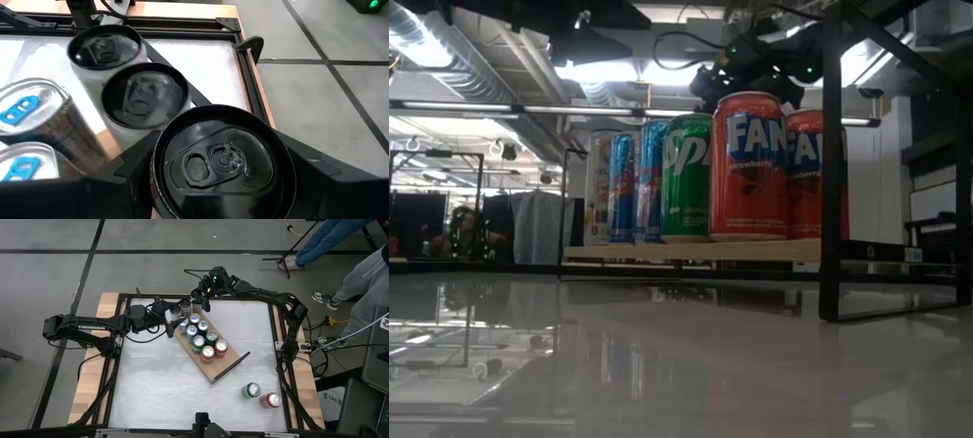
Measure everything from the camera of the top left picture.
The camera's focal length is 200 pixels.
**Question:** Is the black-topped can at x=222, y=159 nearer to the point the photo was taken from than pixel x=360, y=99? Yes or no?
**Answer:** yes

**Question:** Tell me how far into the scene pixel x=324, y=47 sits, measured from the camera. Say it as you would aloud.
**Answer:** one hundred ninety-four centimetres

**Question:** Between pixel x=360, y=99 and the black-topped can at x=222, y=159, what's the distance? Say it as you would aloud.
**Answer:** one hundred ninety-five centimetres

